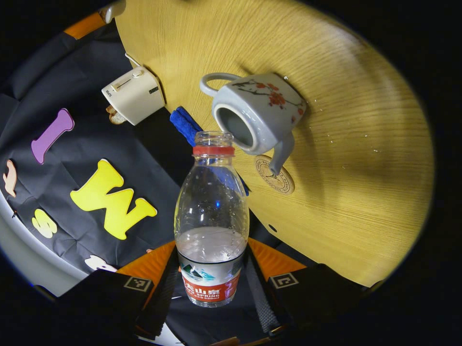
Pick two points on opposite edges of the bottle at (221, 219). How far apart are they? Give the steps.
Actual size: about 5.5 cm
Edges: (174, 219), (249, 219)
Apparent size = 249 - 174 = 75 px
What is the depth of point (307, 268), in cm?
6.6
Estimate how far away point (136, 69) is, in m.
0.299
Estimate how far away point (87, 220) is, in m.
0.545
